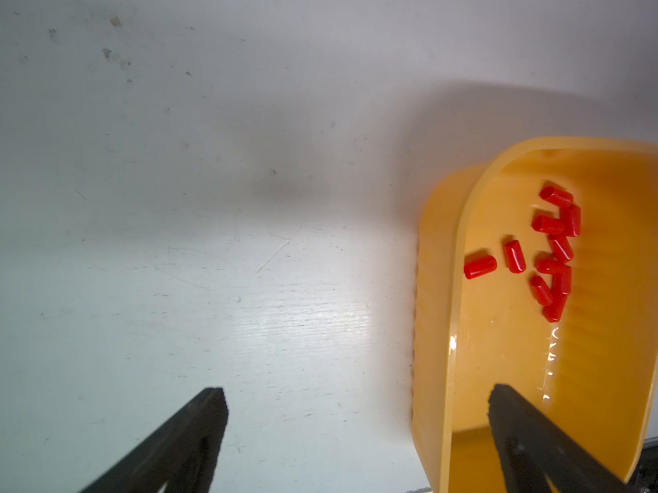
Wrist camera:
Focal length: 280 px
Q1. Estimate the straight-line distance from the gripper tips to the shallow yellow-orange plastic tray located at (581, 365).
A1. Approx. 230 millimeters.

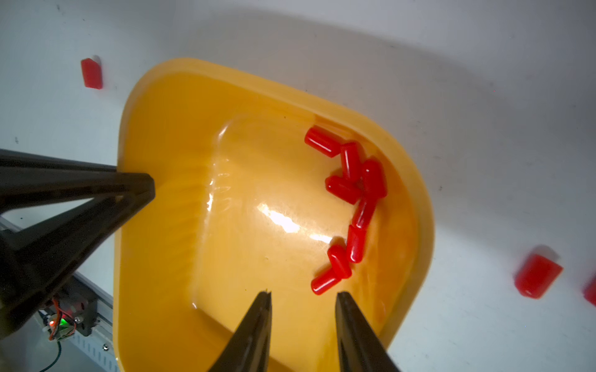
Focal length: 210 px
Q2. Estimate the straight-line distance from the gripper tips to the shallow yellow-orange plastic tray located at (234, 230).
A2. Approx. 103 millimeters.

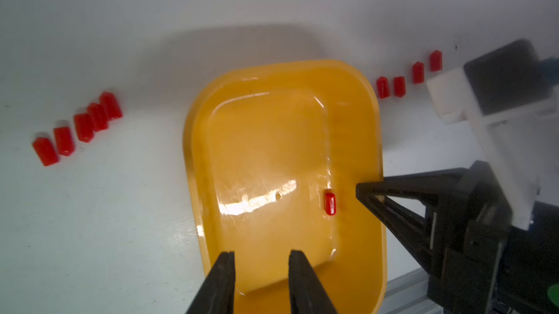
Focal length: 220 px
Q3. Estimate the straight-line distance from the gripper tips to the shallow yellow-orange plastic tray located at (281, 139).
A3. Approx. 157 millimeters.

